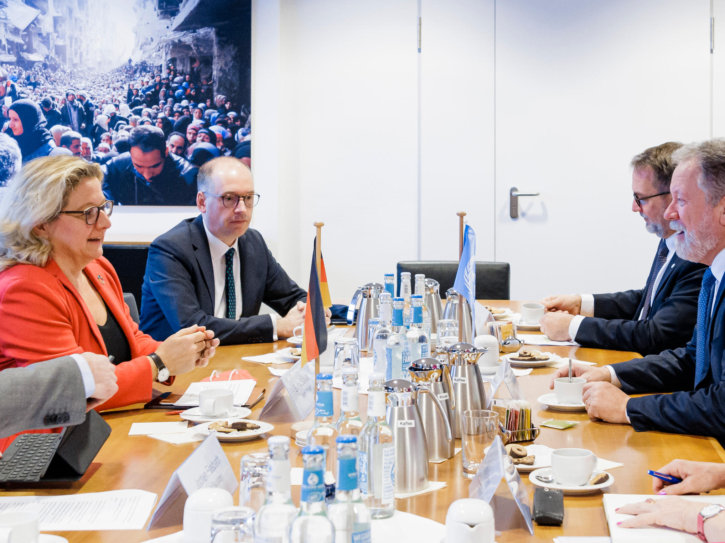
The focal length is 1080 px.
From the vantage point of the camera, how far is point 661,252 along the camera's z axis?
4.40 meters

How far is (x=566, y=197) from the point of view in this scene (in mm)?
6662

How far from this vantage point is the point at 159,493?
201cm

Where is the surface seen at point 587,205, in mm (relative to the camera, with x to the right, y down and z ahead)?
(1381, -401, 6652)

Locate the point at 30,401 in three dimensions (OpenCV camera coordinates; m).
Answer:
(-0.64, 0.25, 2.08)

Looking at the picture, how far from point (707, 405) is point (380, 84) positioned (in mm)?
4510

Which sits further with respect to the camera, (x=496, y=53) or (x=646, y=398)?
(x=496, y=53)

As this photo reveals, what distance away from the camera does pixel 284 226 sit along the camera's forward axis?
6.68 meters

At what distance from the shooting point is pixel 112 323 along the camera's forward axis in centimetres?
336

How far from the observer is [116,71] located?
6587mm

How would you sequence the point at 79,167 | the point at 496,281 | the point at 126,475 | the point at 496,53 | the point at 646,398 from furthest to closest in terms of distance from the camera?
the point at 496,53 > the point at 496,281 > the point at 79,167 > the point at 646,398 > the point at 126,475

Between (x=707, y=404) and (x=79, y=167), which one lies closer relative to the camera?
(x=707, y=404)

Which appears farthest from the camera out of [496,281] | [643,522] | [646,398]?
[496,281]

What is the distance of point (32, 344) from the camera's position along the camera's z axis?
2810 millimetres

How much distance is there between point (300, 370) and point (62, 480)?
0.76 meters

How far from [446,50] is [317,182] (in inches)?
44.1

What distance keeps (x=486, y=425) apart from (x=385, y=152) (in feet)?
15.0

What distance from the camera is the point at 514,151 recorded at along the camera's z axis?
6.67 m

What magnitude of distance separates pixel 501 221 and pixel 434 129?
2.30ft

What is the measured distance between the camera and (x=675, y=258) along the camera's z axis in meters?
3.91

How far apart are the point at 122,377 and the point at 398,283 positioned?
7.58 ft

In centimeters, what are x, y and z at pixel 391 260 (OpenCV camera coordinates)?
(18, -7, 674)

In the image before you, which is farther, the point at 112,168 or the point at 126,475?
the point at 112,168
